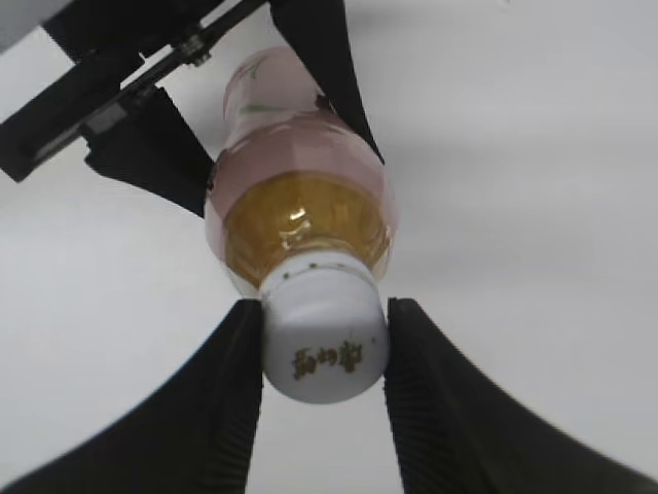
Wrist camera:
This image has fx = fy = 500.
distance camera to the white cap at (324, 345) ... 4 inches
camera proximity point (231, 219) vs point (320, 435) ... point (231, 219)
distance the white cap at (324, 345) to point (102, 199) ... 9 inches
